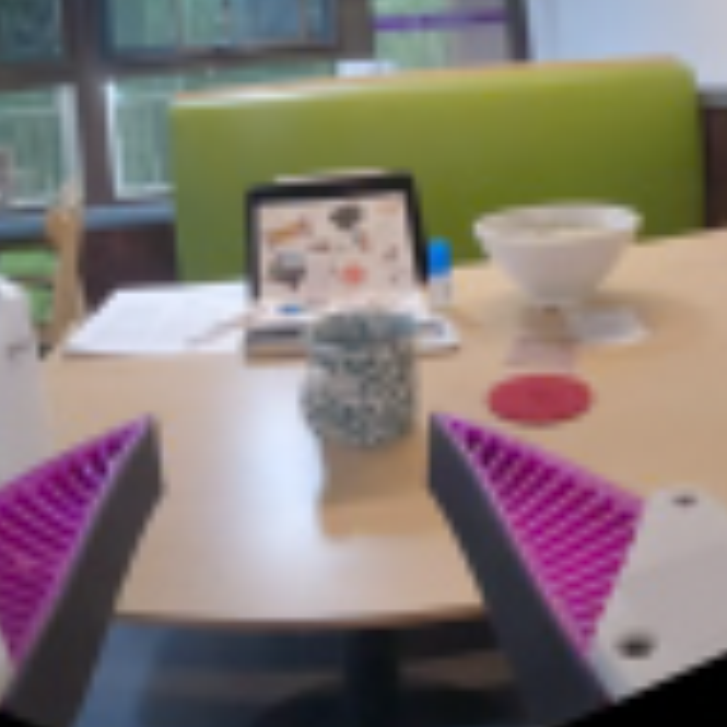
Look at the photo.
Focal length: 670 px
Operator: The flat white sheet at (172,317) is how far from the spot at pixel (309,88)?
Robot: Roughly 0.83 meters in a straight line.
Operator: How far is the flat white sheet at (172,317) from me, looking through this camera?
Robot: About 0.86 meters from the camera.
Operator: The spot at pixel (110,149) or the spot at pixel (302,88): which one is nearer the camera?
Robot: the spot at pixel (302,88)
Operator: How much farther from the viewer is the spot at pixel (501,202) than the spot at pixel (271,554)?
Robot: 1.12 meters more distance.
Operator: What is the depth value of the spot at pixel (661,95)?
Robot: I'd say 1.45 meters.
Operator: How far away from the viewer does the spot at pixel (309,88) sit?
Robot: Approximately 1.44 meters.
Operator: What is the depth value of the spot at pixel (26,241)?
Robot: It's roughly 2.83 meters from the lens.
